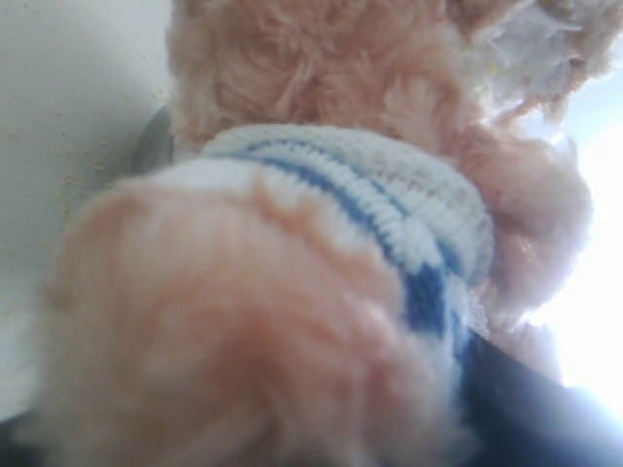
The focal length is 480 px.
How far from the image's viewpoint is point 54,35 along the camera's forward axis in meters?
0.212

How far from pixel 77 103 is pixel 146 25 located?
3.01 inches

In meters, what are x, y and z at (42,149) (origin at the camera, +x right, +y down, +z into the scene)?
(-0.111, -0.026, 0.200)

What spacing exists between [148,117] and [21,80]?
0.074 meters

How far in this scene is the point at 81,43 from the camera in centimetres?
22.5

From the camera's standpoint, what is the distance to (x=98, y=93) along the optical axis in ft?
0.760

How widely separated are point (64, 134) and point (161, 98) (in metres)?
0.075

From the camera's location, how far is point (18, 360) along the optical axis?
183 mm

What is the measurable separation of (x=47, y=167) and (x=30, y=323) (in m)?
0.063

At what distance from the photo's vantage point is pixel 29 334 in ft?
0.616

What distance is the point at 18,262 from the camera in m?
0.186

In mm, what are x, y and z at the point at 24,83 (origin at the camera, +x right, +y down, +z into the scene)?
(-115, -52, 196)

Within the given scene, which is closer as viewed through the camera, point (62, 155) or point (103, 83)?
point (62, 155)

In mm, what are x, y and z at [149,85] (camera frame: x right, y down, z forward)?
(-89, -70, 267)

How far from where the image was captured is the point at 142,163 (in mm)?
219

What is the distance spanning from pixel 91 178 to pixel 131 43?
83 millimetres

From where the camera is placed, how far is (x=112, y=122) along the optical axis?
238mm

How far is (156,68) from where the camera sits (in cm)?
27.5

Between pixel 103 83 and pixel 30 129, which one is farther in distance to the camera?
pixel 103 83

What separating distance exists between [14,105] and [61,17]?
53mm
